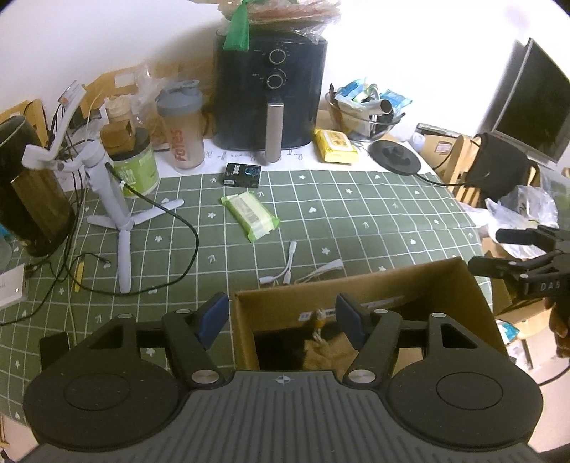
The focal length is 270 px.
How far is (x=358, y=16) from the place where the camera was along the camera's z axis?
0.614 metres

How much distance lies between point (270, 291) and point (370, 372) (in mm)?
163

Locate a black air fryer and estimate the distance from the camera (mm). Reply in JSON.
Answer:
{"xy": [270, 95], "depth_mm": 486}

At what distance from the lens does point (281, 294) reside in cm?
22.6

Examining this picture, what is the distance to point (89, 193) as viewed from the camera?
485mm

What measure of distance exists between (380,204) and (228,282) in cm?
35.9

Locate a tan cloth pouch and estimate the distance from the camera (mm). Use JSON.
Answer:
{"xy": [320, 350], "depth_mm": 233}

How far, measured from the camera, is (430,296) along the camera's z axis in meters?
0.305

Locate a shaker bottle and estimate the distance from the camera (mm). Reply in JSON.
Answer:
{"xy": [183, 131], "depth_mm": 457}

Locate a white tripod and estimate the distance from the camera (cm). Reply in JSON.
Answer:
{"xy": [110, 199], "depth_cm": 34.2}

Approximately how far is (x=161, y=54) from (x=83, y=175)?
47.3cm

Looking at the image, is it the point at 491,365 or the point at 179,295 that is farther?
the point at 179,295

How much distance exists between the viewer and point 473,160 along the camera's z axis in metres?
0.611

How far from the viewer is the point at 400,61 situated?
0.745 m

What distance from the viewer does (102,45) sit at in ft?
1.811

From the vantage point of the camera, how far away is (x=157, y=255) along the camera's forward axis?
16.28 inches

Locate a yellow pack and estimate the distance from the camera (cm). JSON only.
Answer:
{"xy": [335, 146], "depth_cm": 60.1}

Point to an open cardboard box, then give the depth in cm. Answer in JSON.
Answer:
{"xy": [356, 285], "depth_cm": 24.5}

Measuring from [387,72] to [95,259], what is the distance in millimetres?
1052

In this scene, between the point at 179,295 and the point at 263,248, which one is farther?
the point at 263,248

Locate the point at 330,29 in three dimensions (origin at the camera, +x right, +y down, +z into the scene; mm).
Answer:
(153, -679, 654)

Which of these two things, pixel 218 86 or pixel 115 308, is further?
pixel 218 86

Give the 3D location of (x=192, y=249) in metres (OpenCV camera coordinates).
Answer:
(-0.153, 0.019, 0.429)
